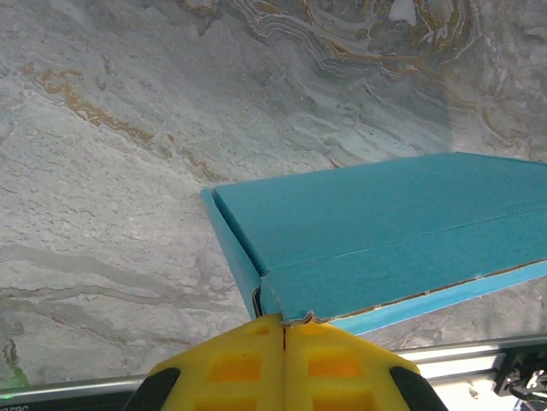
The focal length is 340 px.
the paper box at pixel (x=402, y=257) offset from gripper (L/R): right by 37 mm
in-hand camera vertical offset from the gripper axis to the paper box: up by 12 mm
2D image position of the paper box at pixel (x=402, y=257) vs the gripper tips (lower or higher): higher
